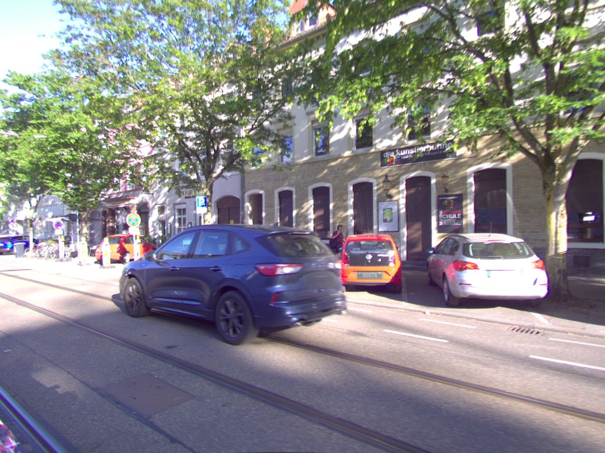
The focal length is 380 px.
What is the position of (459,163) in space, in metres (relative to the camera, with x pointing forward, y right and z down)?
(13.95, 5.65, -2.22)

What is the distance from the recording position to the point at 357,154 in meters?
16.4

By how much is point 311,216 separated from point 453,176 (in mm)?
6596

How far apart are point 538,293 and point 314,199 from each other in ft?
38.7

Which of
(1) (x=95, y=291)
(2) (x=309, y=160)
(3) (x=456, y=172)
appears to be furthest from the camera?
(2) (x=309, y=160)

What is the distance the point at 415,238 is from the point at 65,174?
19.9m

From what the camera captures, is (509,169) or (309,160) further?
(309,160)

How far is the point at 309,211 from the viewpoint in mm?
18093

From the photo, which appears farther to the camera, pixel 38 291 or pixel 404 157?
pixel 404 157

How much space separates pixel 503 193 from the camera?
13279 mm

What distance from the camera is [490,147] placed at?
1335 centimetres

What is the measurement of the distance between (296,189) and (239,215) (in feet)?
15.2

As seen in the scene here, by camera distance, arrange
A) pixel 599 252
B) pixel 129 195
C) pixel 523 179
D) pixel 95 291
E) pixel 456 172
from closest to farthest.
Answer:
pixel 95 291, pixel 599 252, pixel 523 179, pixel 456 172, pixel 129 195

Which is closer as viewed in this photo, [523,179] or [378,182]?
[523,179]

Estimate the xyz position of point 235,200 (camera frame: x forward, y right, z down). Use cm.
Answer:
(2152, -387, -145)

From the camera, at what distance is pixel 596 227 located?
11.8m

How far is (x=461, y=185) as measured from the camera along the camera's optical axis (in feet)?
45.8

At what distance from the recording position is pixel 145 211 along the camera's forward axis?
2744cm

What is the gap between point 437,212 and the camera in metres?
14.4

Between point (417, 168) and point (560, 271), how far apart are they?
24.7 ft

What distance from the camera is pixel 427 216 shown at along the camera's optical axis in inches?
585

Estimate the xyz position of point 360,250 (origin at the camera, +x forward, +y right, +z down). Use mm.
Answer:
(5232, 796, 313)

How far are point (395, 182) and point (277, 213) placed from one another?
6495 mm
